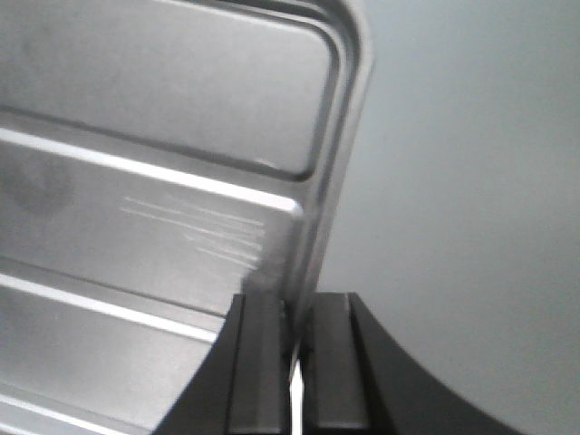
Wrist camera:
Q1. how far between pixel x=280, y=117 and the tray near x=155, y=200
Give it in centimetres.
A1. 4.6 cm

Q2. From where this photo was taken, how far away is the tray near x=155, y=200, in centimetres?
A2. 13.5 cm

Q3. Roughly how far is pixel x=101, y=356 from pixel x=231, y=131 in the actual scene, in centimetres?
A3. 8.7 cm

